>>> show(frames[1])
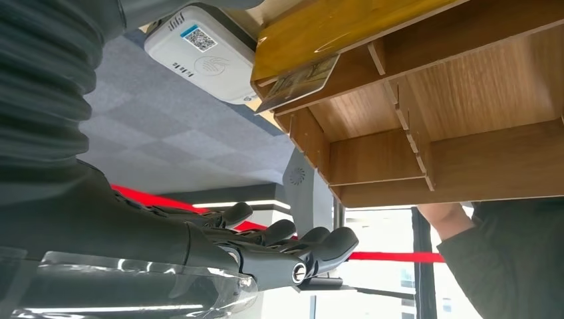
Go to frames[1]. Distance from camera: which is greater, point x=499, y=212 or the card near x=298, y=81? Point x=499, y=212.
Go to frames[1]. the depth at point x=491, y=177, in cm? About 23.5 centimeters.
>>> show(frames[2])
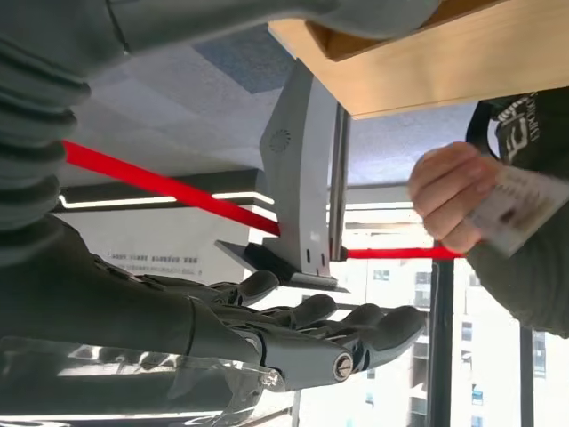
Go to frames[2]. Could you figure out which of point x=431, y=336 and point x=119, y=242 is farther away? Point x=119, y=242.
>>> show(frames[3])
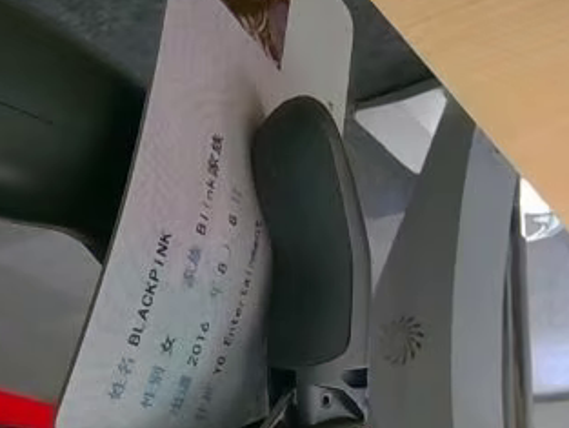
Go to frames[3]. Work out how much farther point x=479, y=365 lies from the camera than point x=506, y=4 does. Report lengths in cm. About 106.3 centimeters.
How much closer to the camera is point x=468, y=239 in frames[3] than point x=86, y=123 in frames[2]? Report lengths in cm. 132.9 centimeters.
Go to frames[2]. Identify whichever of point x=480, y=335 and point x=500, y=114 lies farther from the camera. Point x=480, y=335.
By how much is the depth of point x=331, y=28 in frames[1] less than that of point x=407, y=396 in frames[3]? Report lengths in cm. 109.1 centimeters.
